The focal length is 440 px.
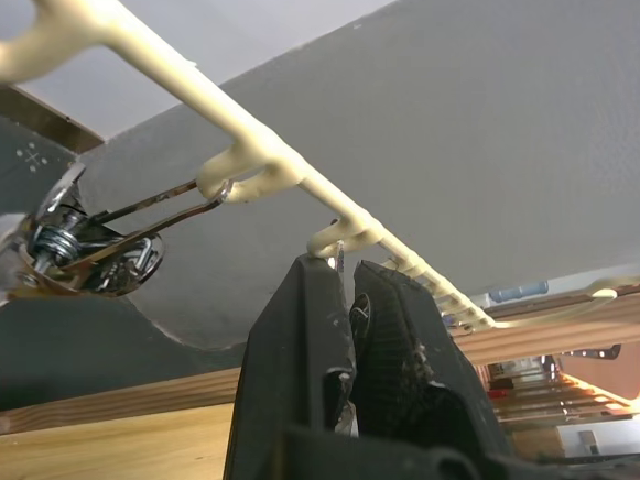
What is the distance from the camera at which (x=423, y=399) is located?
6.1 centimetres

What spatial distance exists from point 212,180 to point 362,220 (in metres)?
0.035

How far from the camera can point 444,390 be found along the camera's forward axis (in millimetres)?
61

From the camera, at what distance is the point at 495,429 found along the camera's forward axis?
0.060 meters

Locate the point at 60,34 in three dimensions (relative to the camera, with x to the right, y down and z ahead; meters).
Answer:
(-0.038, -0.030, 0.062)

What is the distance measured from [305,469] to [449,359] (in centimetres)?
3.1

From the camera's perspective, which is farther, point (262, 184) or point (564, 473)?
point (262, 184)

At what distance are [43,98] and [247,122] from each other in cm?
100.8

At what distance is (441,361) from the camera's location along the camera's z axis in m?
0.065

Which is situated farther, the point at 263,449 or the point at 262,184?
the point at 262,184

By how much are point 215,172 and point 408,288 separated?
0.137 ft

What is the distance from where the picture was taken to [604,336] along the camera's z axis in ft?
1.305

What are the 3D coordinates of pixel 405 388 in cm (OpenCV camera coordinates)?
(1.3, 2.2, 6.4)

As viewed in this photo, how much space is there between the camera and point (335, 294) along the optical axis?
3.00 inches

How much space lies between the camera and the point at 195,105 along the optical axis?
0.070 m

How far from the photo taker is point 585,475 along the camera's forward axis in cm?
5.3

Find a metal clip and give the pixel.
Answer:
(342,250)
